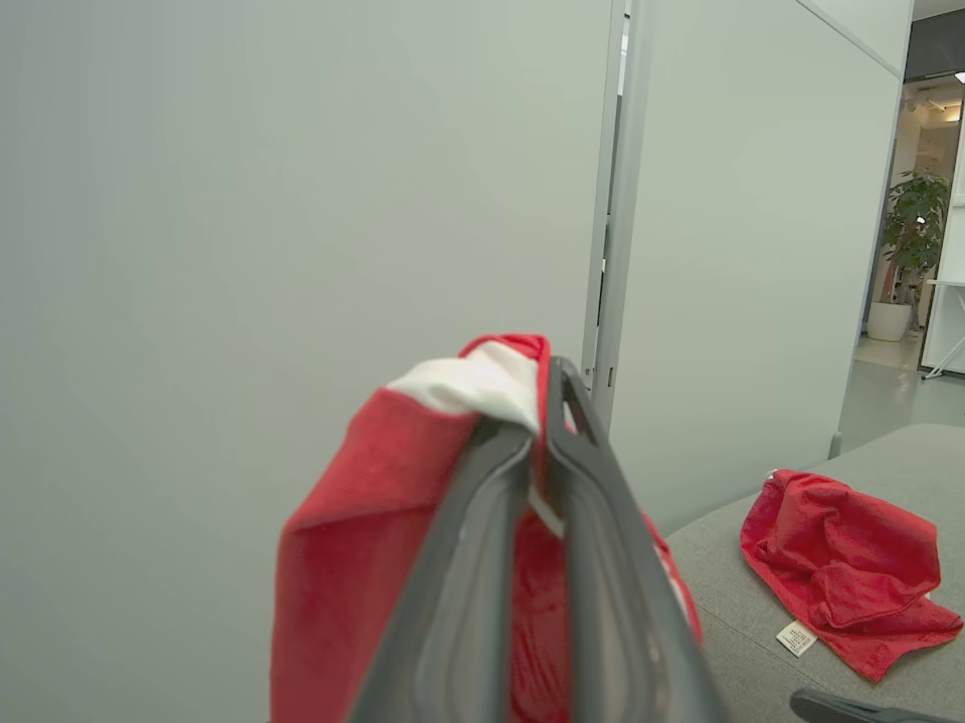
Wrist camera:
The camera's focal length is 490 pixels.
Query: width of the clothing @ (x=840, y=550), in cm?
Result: 14.4 centimetres
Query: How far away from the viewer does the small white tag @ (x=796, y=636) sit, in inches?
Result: 17.9 inches
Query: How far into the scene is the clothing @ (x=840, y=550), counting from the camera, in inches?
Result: 18.6 inches
